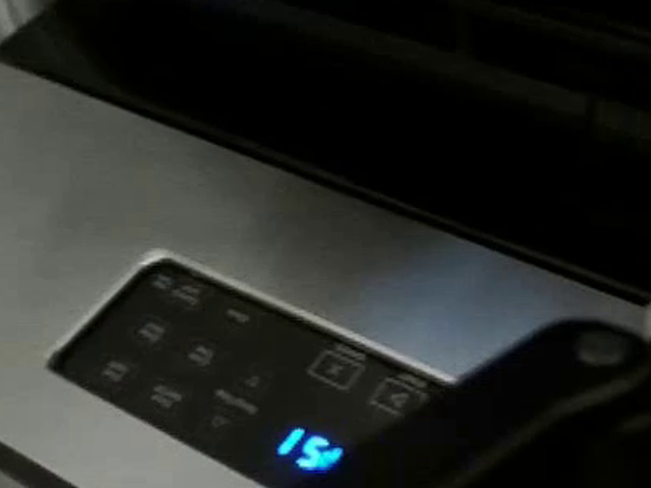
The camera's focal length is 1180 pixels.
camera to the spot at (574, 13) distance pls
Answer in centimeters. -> I'd say 51.5 centimeters.
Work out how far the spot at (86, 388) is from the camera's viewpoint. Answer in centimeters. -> It's about 49.3 centimeters away.
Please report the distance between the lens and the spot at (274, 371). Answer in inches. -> Maybe 18.8 inches.
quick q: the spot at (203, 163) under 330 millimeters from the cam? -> No.
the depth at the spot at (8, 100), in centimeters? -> Depth: 63.6 centimeters.
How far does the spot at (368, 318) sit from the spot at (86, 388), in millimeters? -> Best guess: 110 millimeters.
